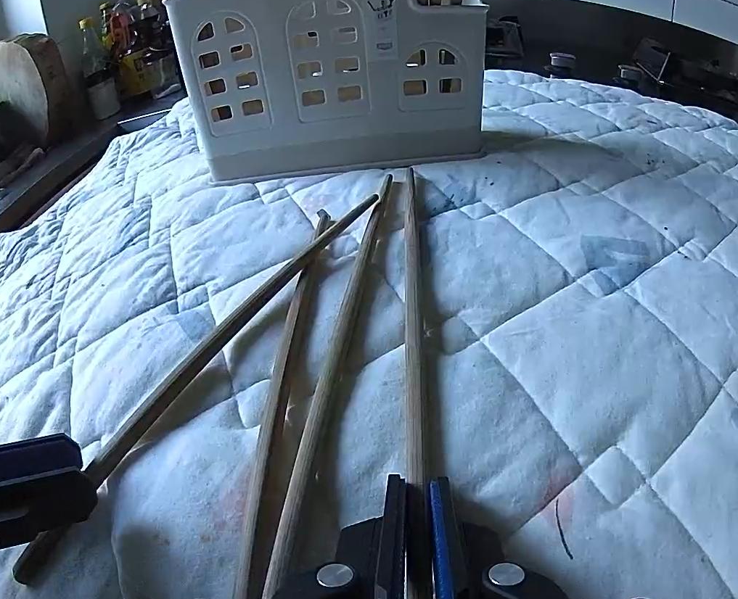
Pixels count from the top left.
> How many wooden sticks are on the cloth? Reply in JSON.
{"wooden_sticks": 4}
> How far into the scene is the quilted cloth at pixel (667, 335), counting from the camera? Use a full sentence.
The camera sees the quilted cloth at pixel (667, 335) at a depth of 15.7 cm.
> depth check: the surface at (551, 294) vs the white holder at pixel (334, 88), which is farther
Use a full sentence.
Of the surface at (551, 294) and the white holder at pixel (334, 88), the more remote from the camera is the white holder at pixel (334, 88).
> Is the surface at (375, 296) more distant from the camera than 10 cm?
yes
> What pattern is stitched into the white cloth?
It has a quilted pattern of crossing diagonal lines.
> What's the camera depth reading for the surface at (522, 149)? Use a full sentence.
From the lens, the surface at (522, 149) is about 30.2 cm away.
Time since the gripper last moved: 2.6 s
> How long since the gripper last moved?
2.6 seconds
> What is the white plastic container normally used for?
It is normally used for holding and organising small items.
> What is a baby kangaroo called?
A joey
